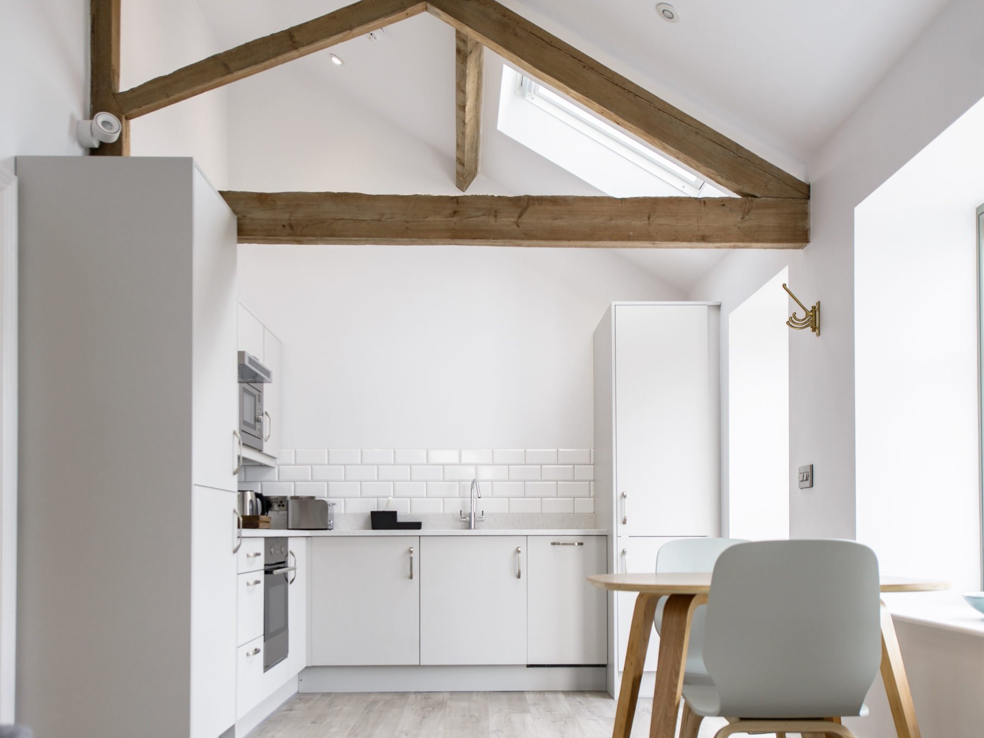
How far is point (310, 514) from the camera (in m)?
5.113
